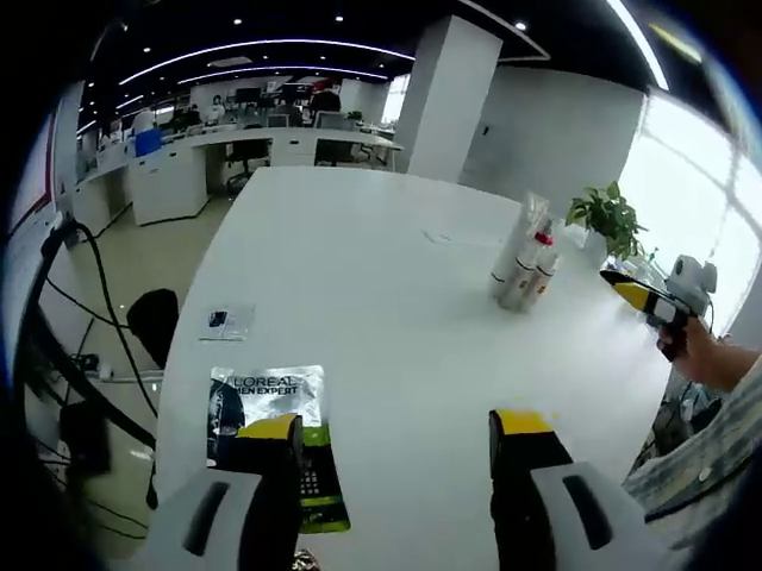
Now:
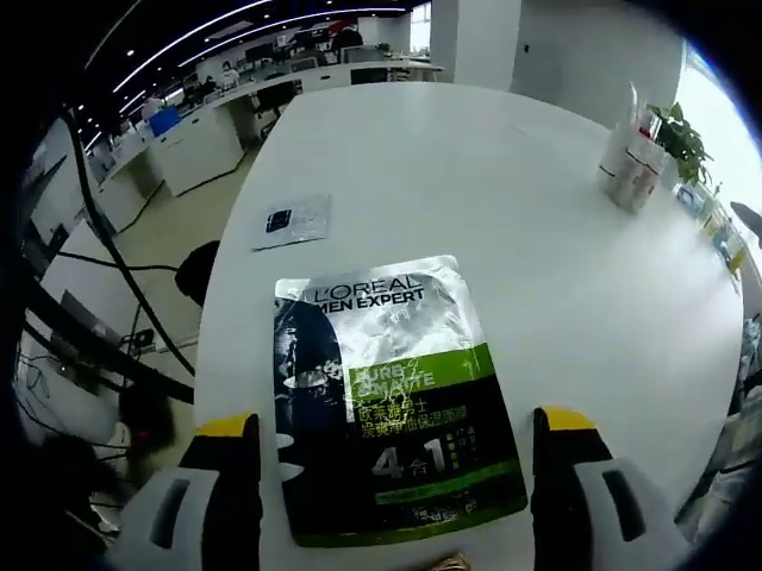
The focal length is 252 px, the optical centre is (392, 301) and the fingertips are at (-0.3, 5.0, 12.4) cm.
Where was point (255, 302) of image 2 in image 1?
[198, 378]
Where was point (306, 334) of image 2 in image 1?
[227, 404]
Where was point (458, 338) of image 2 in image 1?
[312, 419]
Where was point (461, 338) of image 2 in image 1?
[314, 420]
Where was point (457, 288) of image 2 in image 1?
[318, 389]
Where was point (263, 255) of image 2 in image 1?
[205, 344]
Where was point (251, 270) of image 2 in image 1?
[197, 354]
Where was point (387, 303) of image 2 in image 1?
[275, 393]
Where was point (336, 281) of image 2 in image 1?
[247, 374]
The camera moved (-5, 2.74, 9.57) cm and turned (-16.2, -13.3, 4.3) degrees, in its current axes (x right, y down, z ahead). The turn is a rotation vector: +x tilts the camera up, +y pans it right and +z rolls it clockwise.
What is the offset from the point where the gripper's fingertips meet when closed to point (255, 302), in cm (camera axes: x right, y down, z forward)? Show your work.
Match in image 1: (198, 378)
Lens distortion: too large to triangulate
Estimated depth ≈ 14.8 cm
Right of the camera ≈ -9.0 cm
Down from the camera ≈ 0.1 cm
From the fingertips = (right, down, depth) − fingertips = (-9.0, 0.1, 14.8) − (-0.3, 5.0, 12.4) = (-8.7, -4.9, 2.4) cm
Between the fingers? no
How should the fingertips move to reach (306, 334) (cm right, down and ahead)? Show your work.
Match in image 1: (227, 404)
Lens distortion: too large to triangulate
Estimated depth ≈ 13.4 cm
Right of the camera ≈ -4.8 cm
Down from the camera ≈ 1.9 cm
From the fingertips = (right, down, depth) − fingertips = (-4.8, 1.9, 13.4) − (-0.3, 5.0, 12.4) = (-4.5, -3.1, 1.0) cm
Between the fingers? no
